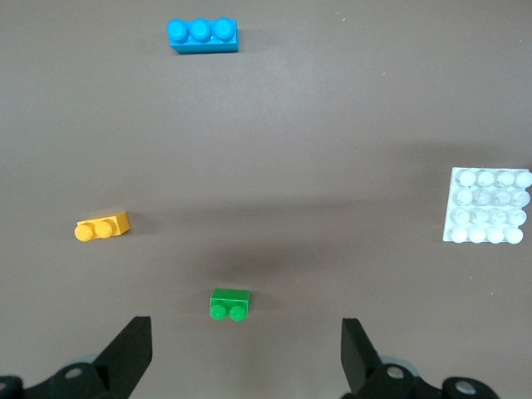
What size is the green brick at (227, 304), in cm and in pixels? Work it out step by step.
Actual span ~ 6.1 cm
Edges: (211, 303), (248, 306)
Span in pixels = sqrt((248 - 211)**2 + (306 - 303)**2) = 37 px
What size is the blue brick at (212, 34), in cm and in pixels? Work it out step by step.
Actual span ~ 9.3 cm
Edges: (169, 36), (237, 34)
Span in pixels = sqrt((237 - 169)**2 + (36 - 34)**2) = 68 px
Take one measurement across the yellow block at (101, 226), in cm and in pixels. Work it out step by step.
Actual span ~ 3.4 cm
Edges: (99, 217), (104, 238)
Span in pixels = sqrt((104 - 99)**2 + (238 - 217)**2) = 22 px
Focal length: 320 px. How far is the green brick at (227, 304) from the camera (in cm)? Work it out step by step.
Depth = focal length * actual span / span in pixels = 320 * 6.1 / 37 = 52.8 cm
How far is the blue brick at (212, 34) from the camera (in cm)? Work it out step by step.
Depth = focal length * actual span / span in pixels = 320 * 9.3 / 68 = 43.8 cm
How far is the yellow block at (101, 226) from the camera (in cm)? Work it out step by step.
Depth = focal length * actual span / span in pixels = 320 * 3.4 / 22 = 49.5 cm
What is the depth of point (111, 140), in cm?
50.8
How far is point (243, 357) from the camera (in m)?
0.594
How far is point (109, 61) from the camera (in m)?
0.483
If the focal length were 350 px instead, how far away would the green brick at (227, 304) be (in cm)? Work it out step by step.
Depth = focal length * actual span / span in pixels = 350 * 6.1 / 37 = 57.7 cm
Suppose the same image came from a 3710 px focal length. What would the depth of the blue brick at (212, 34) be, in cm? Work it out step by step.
Depth = focal length * actual span / span in pixels = 3710 * 9.3 / 68 = 507.4 cm
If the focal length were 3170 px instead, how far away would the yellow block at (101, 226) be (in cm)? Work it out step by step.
Depth = focal length * actual span / span in pixels = 3170 * 3.4 / 22 = 489.9 cm
